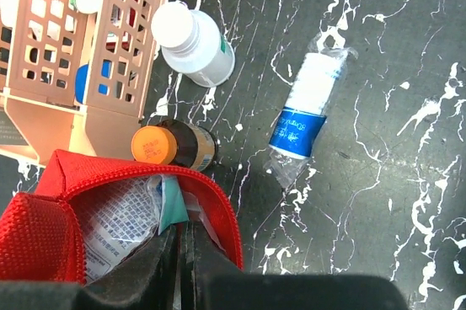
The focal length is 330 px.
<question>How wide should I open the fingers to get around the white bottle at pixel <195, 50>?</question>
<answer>The white bottle at pixel <195, 50>: about 4.5 cm.</answer>
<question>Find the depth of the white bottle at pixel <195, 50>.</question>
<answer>Depth: 23.4 cm.</answer>
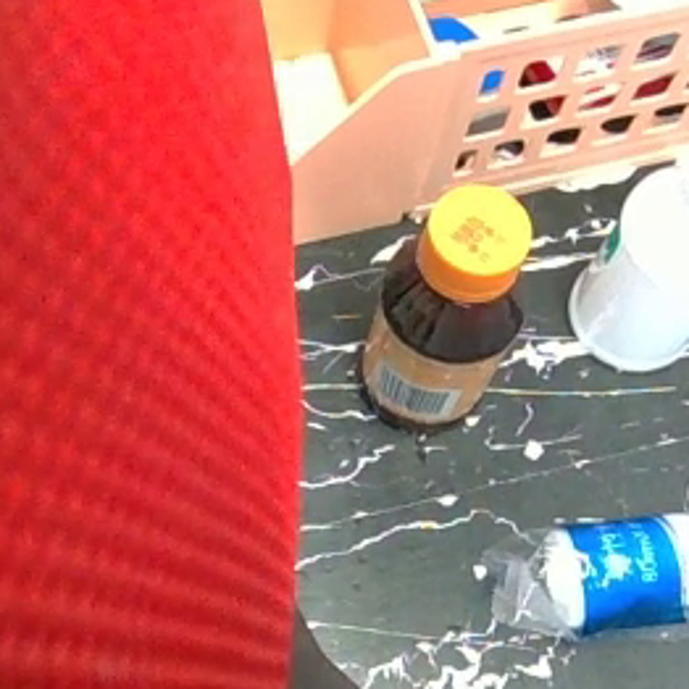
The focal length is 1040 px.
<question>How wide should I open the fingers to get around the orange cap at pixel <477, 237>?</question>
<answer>The orange cap at pixel <477, 237>: about 2.7 cm.</answer>
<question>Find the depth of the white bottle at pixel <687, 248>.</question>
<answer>Depth: 30.7 cm.</answer>
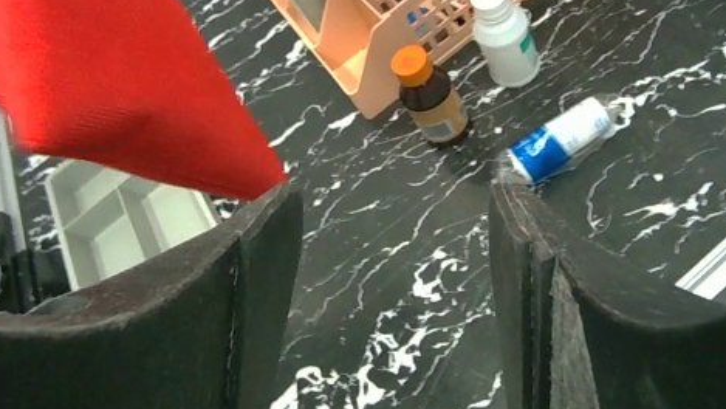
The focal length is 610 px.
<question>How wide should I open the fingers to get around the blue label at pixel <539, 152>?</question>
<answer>The blue label at pixel <539, 152>: about 3.3 cm.</answer>
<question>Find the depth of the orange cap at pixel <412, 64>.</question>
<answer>Depth: 46.2 cm.</answer>
